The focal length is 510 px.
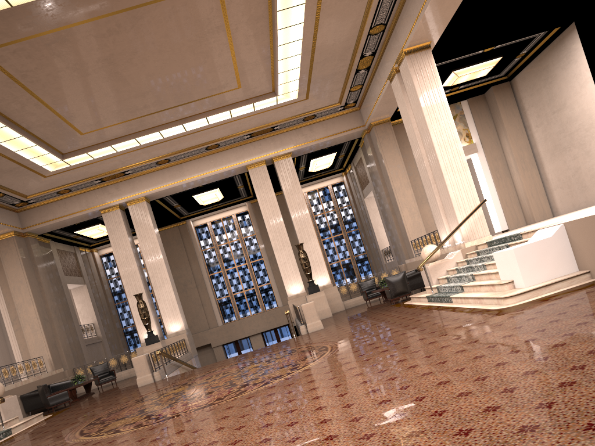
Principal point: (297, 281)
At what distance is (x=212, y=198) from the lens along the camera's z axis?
23.0 m

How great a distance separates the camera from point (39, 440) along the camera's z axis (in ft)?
31.0

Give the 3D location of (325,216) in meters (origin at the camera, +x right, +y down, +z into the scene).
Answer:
(1.45, -3.42, 26.98)

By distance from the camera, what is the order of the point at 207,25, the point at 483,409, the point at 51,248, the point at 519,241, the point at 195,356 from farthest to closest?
the point at 51,248 → the point at 195,356 → the point at 207,25 → the point at 519,241 → the point at 483,409

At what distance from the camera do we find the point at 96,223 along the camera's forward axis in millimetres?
21712

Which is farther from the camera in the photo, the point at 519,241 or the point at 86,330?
the point at 86,330

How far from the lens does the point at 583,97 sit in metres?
15.7

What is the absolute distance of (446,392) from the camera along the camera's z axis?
4356mm

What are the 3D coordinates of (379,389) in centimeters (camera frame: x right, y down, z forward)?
(83, 110, 520)

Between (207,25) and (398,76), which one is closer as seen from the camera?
(207,25)

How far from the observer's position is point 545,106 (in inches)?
696

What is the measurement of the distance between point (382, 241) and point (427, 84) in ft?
38.1

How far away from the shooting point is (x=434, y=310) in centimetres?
1035

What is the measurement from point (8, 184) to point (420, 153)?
42.7ft

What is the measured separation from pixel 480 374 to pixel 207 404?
4.37 metres

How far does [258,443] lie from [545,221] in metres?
14.0

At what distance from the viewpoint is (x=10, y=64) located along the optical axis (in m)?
10.6

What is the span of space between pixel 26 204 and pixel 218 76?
31.5 ft

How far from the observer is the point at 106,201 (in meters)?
19.2

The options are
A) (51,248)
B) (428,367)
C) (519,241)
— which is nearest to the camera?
(428,367)

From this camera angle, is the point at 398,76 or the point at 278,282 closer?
the point at 398,76

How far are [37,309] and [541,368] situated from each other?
1830 cm

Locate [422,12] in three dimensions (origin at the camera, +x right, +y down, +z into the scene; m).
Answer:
(2.85, -6.13, 11.64)
